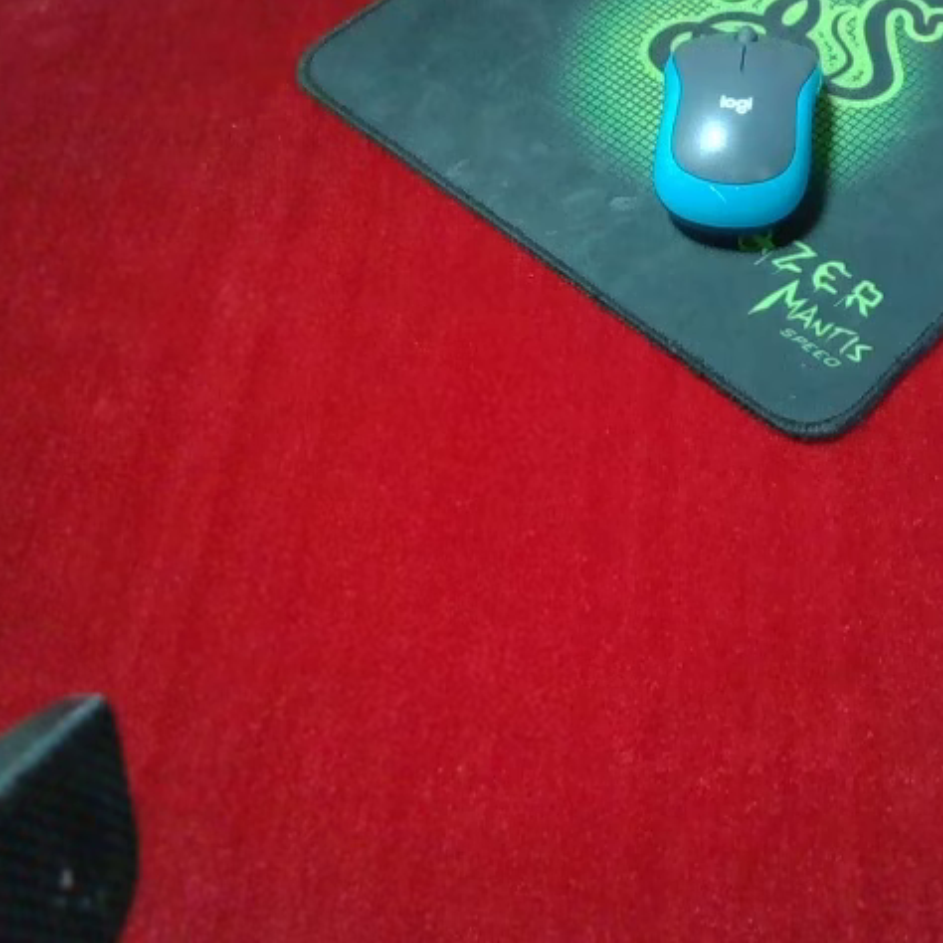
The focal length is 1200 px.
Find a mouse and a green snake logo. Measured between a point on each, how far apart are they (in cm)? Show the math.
Mouse: pixel (743, 88), depth ≈ 42.3 cm
Green snake logo: pixel (854, 38), depth ≈ 48.5 cm
Offset across the image ≈ 6.5 cm
Depth offset = 48.5 − 42.3 = 6.2 cm
Total distance = √(offset across the image² + depth offset²) = √(6.5² + 6.2²) = 9.0 cm
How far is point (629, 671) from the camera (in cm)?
36.0
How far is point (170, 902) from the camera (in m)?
0.096
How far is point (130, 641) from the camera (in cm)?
37.0
